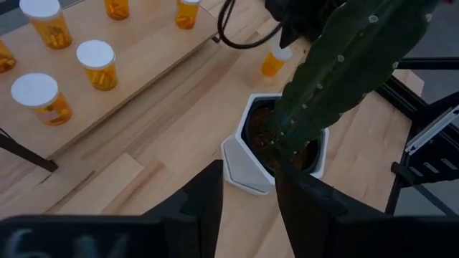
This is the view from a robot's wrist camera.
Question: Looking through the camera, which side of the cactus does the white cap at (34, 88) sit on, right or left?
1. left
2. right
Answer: 1

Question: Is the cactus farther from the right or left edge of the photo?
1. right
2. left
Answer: 2

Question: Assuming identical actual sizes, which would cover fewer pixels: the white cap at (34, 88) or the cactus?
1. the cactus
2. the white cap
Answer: 2

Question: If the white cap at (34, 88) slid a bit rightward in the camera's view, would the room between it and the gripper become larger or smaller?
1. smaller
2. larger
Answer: 1

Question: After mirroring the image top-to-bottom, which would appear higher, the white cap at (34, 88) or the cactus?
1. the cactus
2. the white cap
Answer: 2

